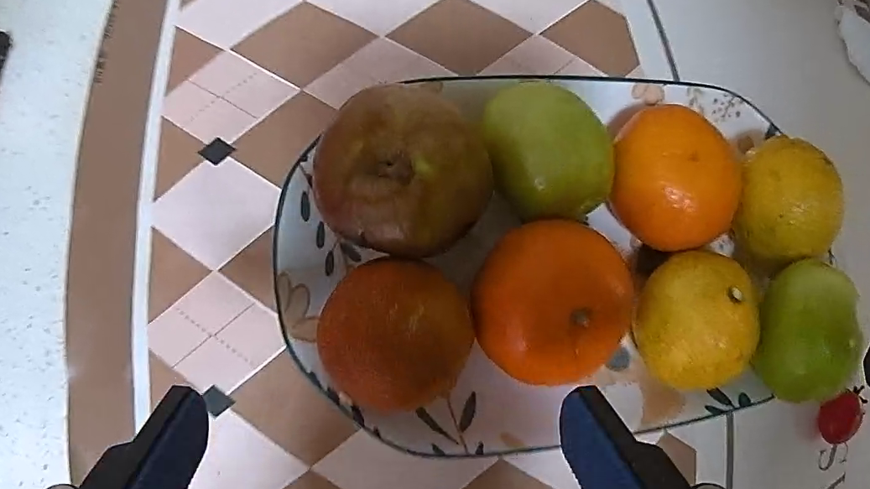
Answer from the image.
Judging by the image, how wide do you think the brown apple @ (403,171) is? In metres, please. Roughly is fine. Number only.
0.07

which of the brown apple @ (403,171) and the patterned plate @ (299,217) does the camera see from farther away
patterned plate

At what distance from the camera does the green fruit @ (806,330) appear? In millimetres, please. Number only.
150

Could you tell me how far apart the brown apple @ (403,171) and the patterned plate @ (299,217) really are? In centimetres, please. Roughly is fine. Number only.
6

